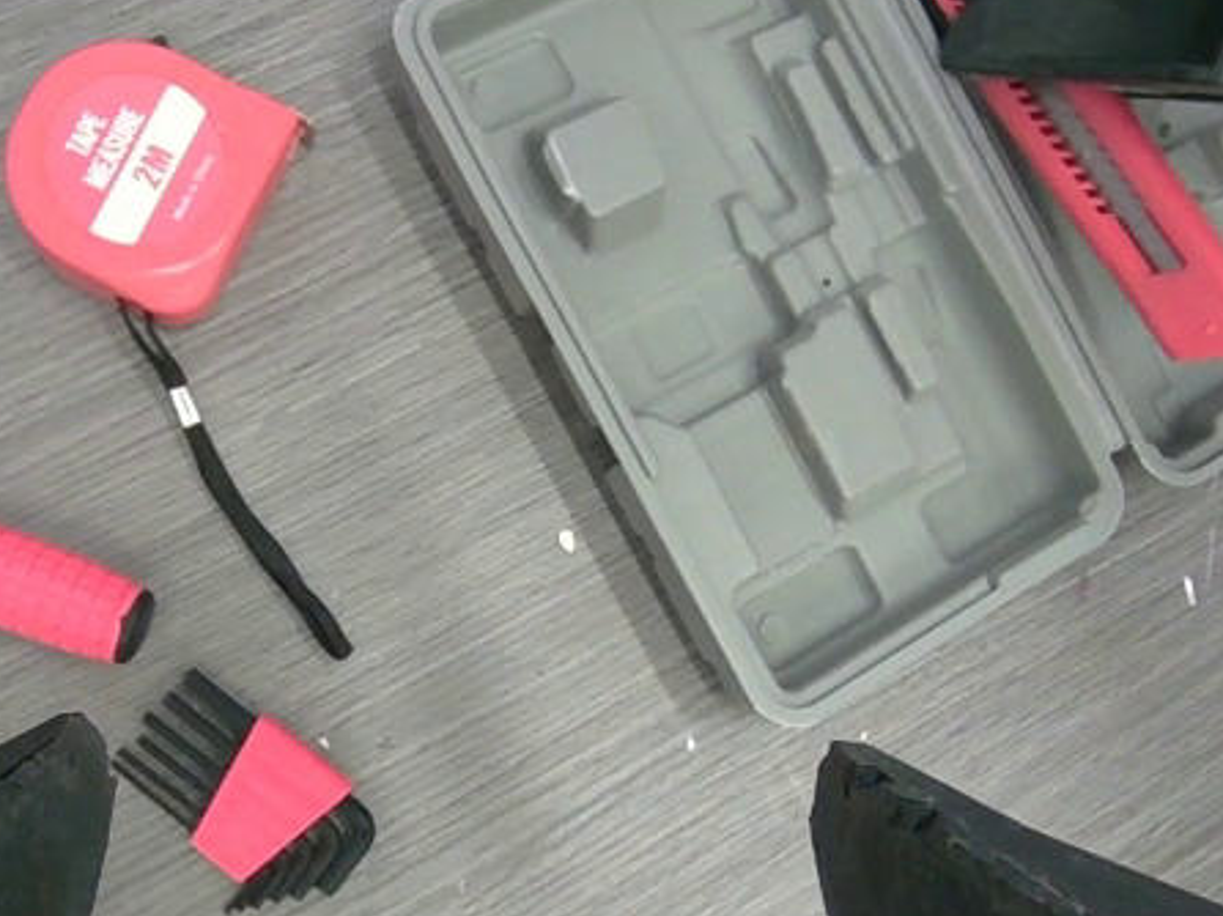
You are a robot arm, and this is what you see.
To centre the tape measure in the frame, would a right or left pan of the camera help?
left
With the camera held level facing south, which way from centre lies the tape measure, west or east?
east
